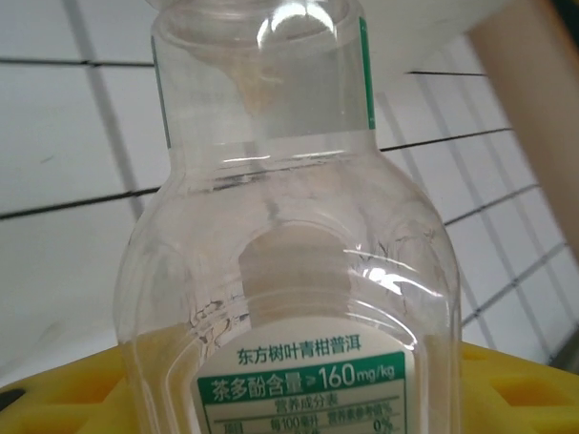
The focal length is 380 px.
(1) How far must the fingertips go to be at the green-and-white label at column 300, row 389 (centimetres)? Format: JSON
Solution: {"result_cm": 4.1}
